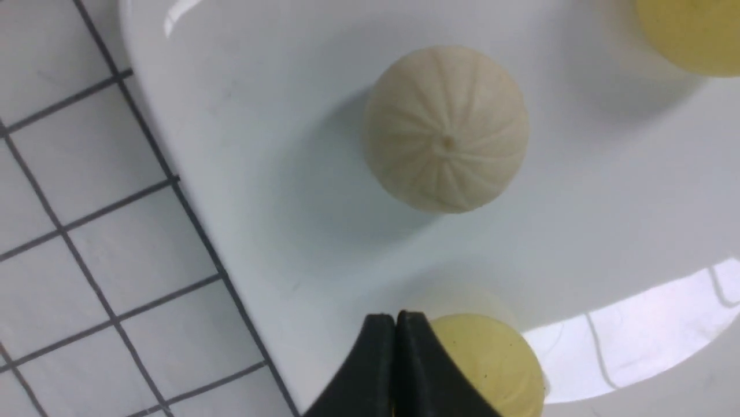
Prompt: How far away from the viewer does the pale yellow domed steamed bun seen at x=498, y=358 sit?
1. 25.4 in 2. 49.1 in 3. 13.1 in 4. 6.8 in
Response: 4

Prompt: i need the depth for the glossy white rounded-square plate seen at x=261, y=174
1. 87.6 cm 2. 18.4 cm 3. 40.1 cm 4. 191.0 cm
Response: 2

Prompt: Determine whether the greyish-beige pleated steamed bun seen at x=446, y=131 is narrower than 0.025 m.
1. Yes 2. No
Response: 2

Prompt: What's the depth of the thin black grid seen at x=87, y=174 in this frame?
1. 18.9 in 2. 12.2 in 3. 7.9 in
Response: 3

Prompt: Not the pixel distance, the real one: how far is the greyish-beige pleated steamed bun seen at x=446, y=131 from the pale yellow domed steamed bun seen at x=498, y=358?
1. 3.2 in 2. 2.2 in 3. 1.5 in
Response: 1

